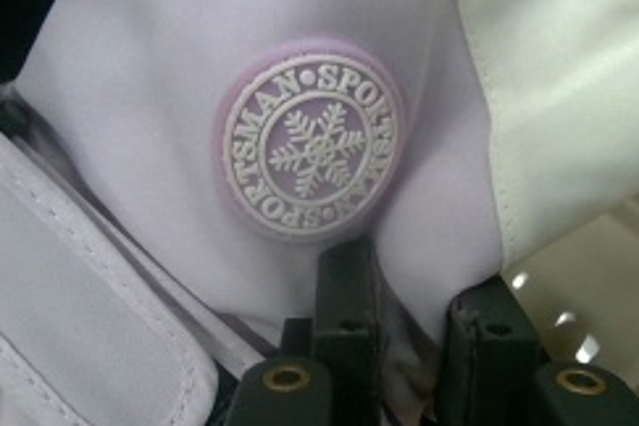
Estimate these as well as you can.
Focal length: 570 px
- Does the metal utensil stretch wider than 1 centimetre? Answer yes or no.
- not in view
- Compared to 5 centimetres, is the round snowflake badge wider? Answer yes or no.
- no
